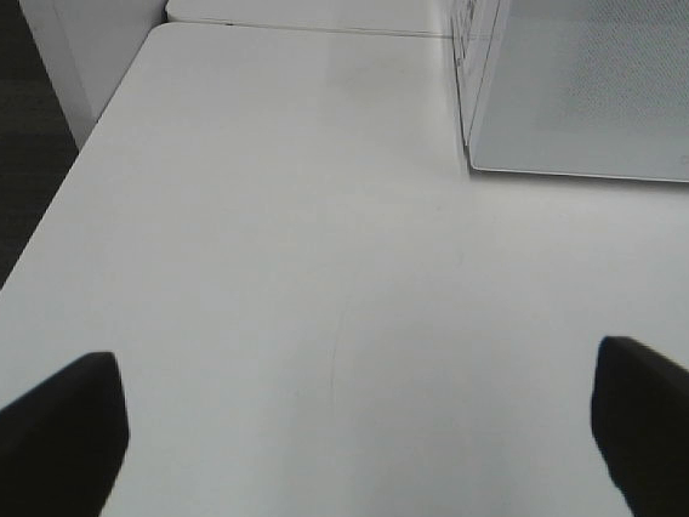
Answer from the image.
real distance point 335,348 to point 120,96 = 35.4 cm
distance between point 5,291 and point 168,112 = 22.4 cm
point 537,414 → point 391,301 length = 12.1 cm
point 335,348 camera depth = 40.6 cm
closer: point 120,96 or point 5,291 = Point 5,291
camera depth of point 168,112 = 57.0 cm
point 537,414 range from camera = 37.8 cm
